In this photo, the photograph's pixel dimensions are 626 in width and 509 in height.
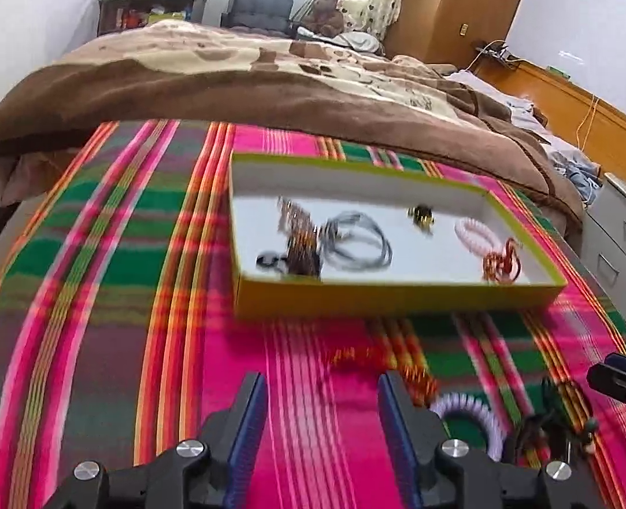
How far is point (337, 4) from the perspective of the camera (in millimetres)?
2197

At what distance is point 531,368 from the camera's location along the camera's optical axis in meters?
0.21

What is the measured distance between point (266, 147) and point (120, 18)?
255.2 centimetres

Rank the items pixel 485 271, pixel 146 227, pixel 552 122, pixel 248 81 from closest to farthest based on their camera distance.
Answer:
pixel 146 227, pixel 485 271, pixel 248 81, pixel 552 122

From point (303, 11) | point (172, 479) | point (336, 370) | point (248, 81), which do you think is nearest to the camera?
point (172, 479)

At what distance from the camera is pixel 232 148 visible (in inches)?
13.98

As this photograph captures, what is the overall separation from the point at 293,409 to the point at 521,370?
0.17 metres

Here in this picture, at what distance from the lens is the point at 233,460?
0.07 m

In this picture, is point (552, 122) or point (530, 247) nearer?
point (530, 247)

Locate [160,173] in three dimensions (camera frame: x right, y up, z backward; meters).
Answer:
(-0.135, 0.074, -0.291)

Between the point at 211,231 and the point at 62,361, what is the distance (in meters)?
0.14

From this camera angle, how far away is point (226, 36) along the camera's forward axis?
125.9 cm

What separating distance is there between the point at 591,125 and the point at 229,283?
1795mm

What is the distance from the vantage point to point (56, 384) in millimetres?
132

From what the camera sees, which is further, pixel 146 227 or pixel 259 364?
pixel 146 227

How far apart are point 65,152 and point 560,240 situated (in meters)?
0.88

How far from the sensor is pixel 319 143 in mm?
410

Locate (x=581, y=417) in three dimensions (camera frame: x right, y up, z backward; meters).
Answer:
(0.199, -0.115, -0.186)

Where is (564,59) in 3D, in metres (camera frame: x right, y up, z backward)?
(1.380, 1.147, -1.399)

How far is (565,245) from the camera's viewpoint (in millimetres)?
405

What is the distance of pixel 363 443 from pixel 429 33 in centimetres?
243.0

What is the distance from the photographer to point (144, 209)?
248mm

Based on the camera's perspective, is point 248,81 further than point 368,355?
Yes
